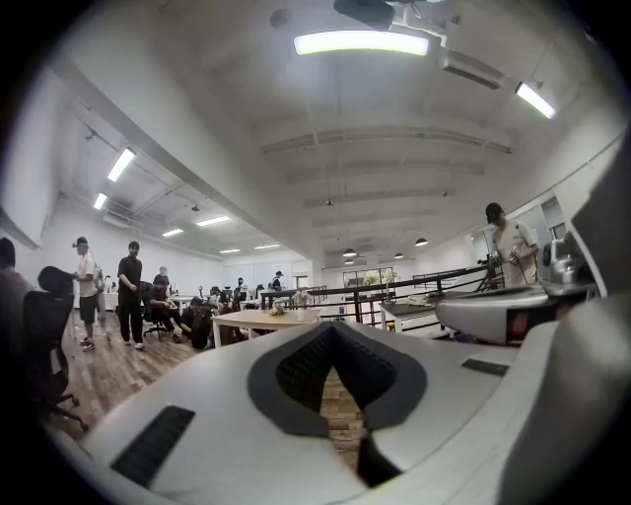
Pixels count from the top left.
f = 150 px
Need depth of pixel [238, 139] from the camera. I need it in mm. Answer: 1526 mm.
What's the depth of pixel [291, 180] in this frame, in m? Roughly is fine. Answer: 3.17 m.
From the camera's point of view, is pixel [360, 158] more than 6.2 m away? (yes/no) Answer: No.
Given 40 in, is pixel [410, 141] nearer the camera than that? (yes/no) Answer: No.
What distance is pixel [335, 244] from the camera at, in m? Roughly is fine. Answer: 7.06 m.
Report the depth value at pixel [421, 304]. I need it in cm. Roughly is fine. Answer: 137 cm.
